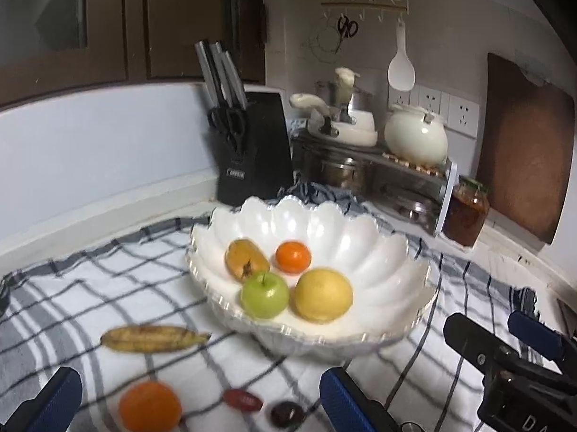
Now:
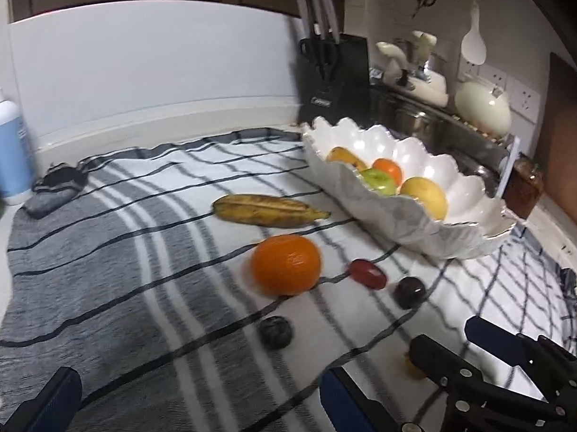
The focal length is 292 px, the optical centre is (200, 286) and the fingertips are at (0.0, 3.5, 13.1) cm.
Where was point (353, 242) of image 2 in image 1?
[238, 358]
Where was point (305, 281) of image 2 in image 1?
[165, 424]
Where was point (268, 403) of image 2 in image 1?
out of view
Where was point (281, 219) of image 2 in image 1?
[160, 349]
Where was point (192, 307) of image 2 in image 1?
out of view
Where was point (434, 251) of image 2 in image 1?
[327, 356]
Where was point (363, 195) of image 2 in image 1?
[234, 323]
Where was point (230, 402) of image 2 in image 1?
out of view
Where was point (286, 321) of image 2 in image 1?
out of view
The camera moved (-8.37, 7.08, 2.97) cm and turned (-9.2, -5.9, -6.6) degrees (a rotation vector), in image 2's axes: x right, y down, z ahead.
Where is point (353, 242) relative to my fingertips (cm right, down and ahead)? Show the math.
Match in image 1: (238, 358)
Lens distortion: too large to triangulate
Depth ≈ 24.2 cm
Right of the camera ≈ 14.2 cm
Down from the camera ≈ -4.1 cm
Offset = (right, down, depth) - fingertips = (14.2, -4.1, 24.2) - (0.0, 3.5, 13.1) = (14.2, -7.6, 11.1) cm
Would the fingertips close on that exact spot? no
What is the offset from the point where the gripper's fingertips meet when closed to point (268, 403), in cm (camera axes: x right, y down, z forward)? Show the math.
Match in image 1: out of view, so can't triangulate
Depth ≈ 14.5 cm
Right of the camera ≈ 3.6 cm
Down from the camera ≈ 6.3 cm
Offset = (right, down, depth) - fingertips = (3.6, 6.3, 14.5) - (0.0, 3.5, 13.1) = (3.6, 2.8, 1.4) cm
Would the fingertips close on that exact spot? no
